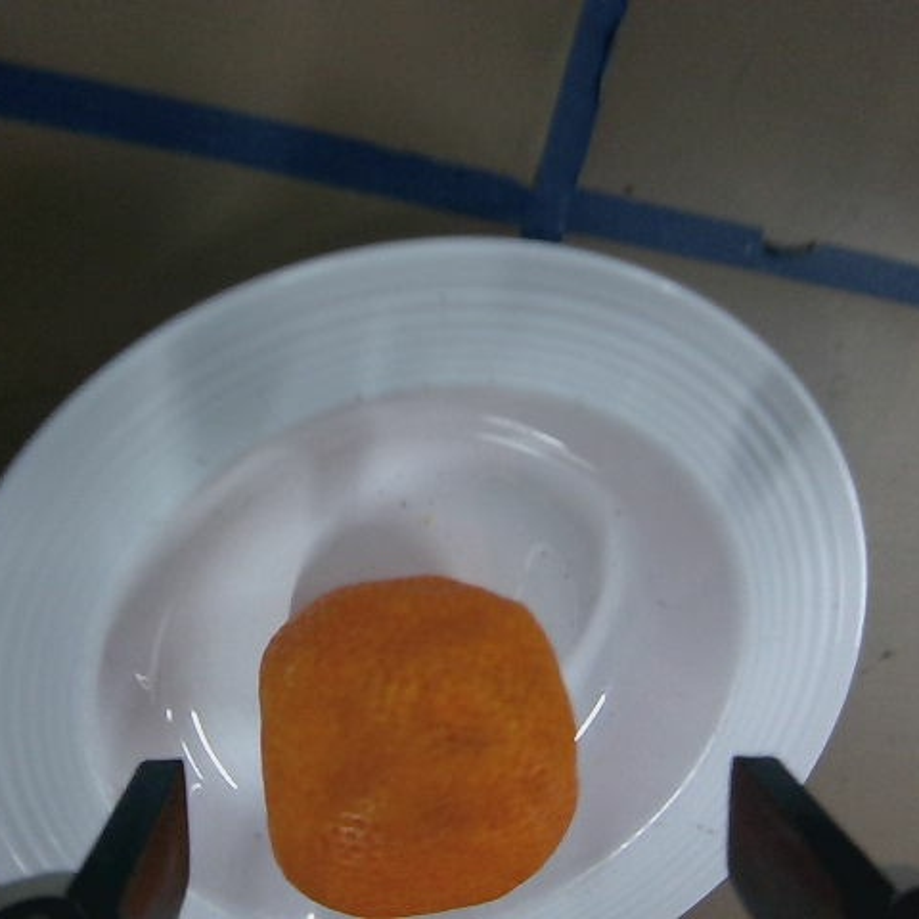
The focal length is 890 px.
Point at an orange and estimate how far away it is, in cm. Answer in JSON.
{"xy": [420, 722], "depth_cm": 17.5}
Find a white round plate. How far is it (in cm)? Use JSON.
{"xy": [535, 422], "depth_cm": 19.7}
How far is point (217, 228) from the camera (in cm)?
18.8
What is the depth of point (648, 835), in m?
0.257
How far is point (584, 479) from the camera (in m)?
0.215
